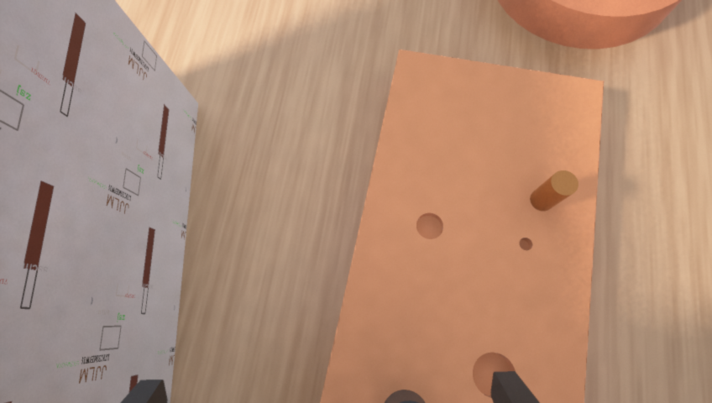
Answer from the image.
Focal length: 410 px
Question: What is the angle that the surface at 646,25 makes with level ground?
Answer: Approximately 90°.

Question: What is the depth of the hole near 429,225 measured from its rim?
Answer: Approximately 0.5 centimetres.

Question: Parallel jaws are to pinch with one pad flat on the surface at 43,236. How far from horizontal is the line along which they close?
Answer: Approximately 0°.

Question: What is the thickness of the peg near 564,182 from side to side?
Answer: Approximately 1.0 centimetres.

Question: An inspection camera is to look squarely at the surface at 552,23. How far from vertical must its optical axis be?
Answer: Approximately 90°.

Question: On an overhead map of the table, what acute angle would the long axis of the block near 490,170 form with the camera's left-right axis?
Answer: Approximately 78°.

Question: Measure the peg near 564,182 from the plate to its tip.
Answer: Approximately 2.2 centimetres.

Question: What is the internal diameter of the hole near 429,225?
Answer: Approximately 1.1 centimetres.

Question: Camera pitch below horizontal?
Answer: Approximately 73°.

